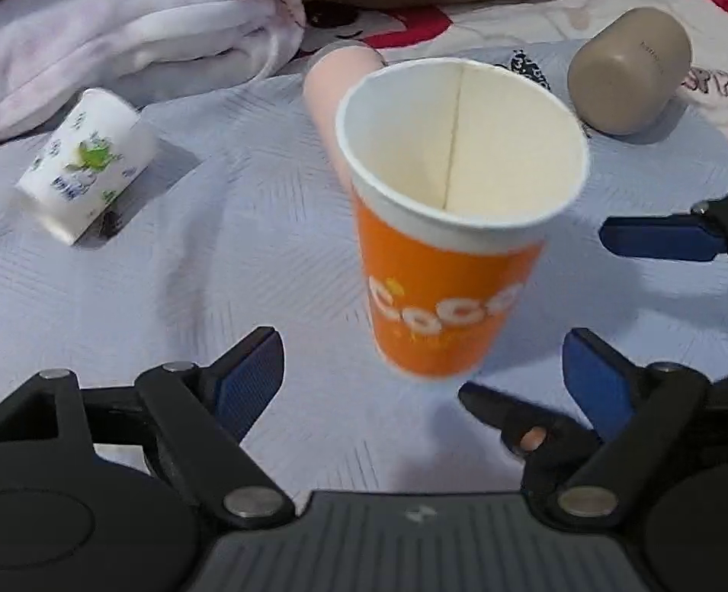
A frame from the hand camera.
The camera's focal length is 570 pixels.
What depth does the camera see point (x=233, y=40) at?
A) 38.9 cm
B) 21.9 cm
A
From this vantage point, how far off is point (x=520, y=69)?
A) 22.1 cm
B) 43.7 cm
B
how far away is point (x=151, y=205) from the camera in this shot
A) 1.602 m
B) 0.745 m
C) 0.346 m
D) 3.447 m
C
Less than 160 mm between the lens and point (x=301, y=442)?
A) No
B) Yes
A
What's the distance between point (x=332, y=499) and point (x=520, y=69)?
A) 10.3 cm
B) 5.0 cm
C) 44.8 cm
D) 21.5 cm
C
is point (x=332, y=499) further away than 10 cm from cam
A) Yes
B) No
B
